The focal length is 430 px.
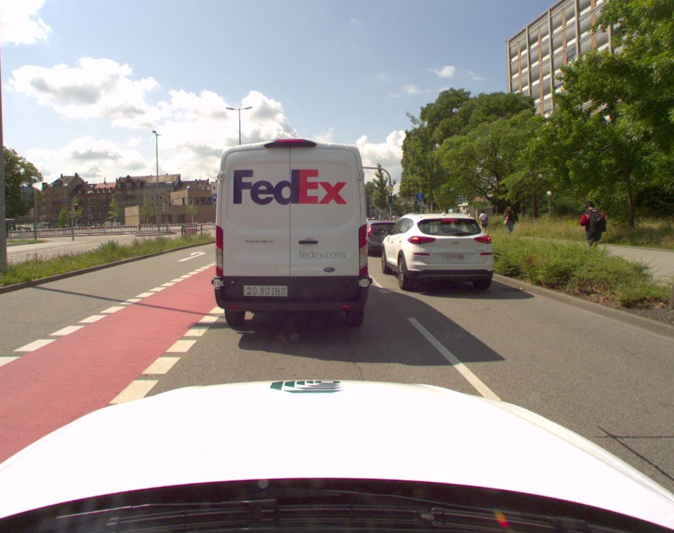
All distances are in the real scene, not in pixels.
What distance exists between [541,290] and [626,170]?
15.0m

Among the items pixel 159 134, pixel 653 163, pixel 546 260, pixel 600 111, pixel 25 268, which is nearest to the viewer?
pixel 546 260

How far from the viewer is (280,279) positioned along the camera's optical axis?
532 cm

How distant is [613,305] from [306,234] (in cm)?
527

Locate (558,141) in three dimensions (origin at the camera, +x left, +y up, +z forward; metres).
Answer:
(-9.06, 5.17, 18.22)

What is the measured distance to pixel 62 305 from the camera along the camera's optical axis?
24.4 ft

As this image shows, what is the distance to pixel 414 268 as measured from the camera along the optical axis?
8884 millimetres

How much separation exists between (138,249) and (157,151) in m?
38.2

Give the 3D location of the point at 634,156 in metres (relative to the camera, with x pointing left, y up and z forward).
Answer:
(-11.63, 4.36, 17.71)

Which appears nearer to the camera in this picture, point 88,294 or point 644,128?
point 644,128

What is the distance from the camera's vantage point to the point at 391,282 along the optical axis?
10.5 metres

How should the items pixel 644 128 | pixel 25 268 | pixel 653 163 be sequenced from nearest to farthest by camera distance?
pixel 644 128 → pixel 25 268 → pixel 653 163

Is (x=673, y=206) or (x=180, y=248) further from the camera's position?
(x=673, y=206)

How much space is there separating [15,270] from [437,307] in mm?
9753

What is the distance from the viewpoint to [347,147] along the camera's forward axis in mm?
5395

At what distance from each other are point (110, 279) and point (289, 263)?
7.50 m

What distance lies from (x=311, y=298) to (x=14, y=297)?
22.4 feet

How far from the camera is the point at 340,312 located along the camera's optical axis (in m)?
5.38

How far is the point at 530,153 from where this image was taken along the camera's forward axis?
59.0 ft

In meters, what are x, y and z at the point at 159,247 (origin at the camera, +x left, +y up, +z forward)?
(8.71, 0.91, 20.04)

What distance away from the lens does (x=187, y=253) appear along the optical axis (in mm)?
18701

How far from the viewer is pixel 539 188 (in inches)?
1258
